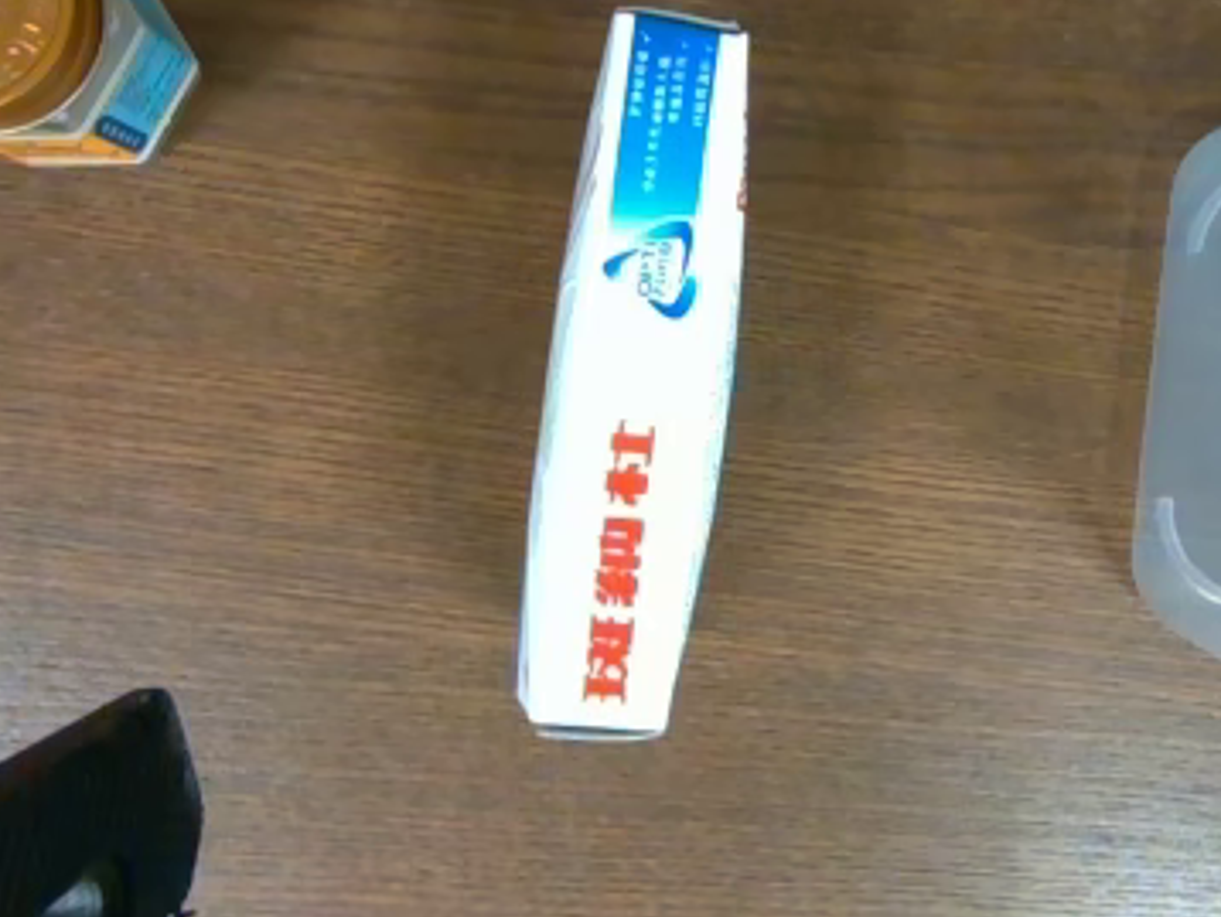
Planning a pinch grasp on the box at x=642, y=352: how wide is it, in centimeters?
3.0 centimetres, roughly.
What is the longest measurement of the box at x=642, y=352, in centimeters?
12.2 centimetres end to end.
